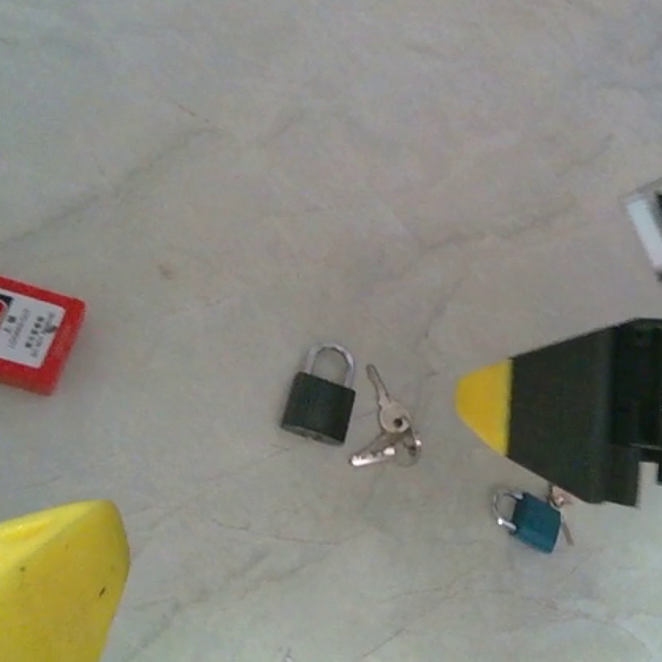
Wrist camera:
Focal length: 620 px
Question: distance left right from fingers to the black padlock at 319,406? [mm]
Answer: 45 mm left.

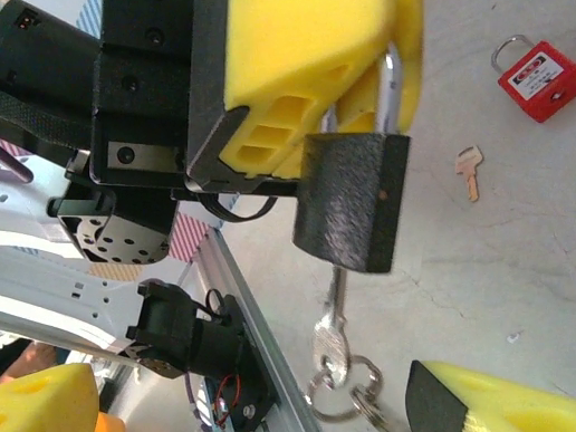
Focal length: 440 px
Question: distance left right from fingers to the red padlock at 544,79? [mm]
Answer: 202 mm right.

